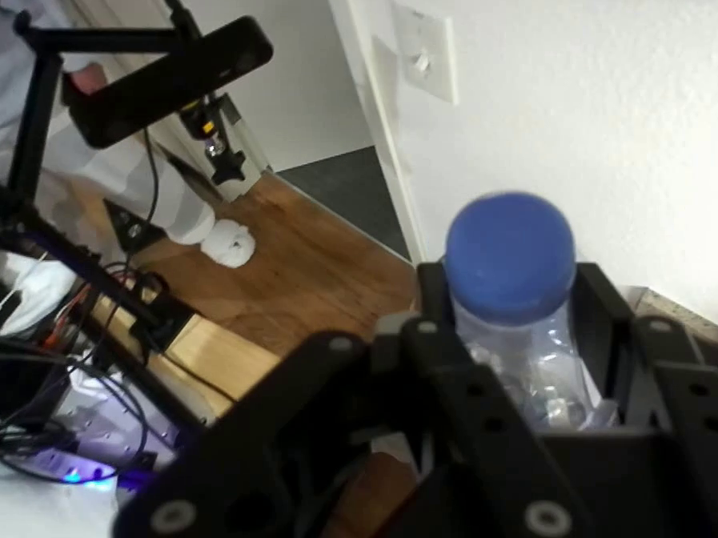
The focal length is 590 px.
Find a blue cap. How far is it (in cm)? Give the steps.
Location: (511, 238)
Opposite edges: (510, 193), (510, 325)
Size in the image = 325 - 193 = 132 px
Physical size ~ 3.5 cm
Depth = focal length * physical size / size in the image = 590 * 3.5 / 132 = 15.6 cm
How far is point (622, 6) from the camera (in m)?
0.43
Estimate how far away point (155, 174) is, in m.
1.76
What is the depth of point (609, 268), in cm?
71.4
